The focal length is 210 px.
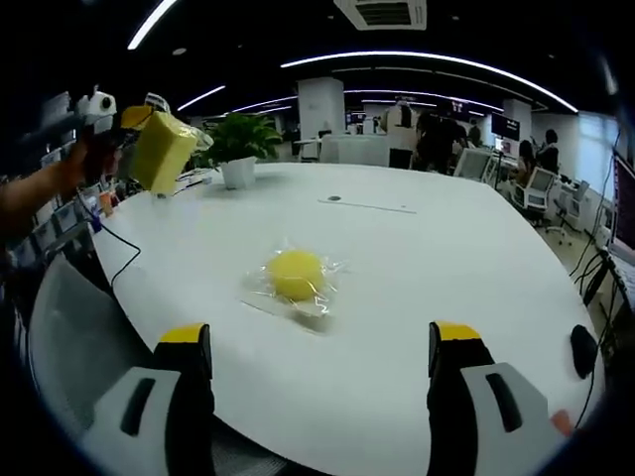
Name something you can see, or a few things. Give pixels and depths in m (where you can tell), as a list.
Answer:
- potted plant (238,147): 0.724 m
- broad white tabletop (446,258): 0.333 m
- squarish yellow silicone block (161,151): 0.163 m
- round yellow silicone block (297,274): 0.273 m
- thin black cable (138,251)
- dark computer mouse (583,349)

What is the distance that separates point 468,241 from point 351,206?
1.045 feet

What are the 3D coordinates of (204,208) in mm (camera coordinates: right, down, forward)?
(-398, -89, 643)

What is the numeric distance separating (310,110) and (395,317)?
538.2cm

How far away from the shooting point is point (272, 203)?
62.3cm

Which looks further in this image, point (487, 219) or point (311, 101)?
point (311, 101)

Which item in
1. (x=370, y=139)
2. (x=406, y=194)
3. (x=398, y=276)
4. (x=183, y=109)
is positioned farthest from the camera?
(x=183, y=109)

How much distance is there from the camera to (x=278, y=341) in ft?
0.723

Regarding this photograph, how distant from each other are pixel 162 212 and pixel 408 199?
0.909 metres

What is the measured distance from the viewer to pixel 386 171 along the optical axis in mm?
949

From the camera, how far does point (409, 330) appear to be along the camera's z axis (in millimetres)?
218

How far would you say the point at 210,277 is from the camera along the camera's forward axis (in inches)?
12.88

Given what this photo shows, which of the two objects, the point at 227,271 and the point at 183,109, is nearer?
the point at 227,271

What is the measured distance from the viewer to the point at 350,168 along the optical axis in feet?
3.319

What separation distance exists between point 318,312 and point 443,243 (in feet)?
0.963

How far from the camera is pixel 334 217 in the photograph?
506 mm

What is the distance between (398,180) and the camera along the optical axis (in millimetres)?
783

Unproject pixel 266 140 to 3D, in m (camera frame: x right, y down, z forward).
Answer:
(-0.218, -0.384, 0.774)
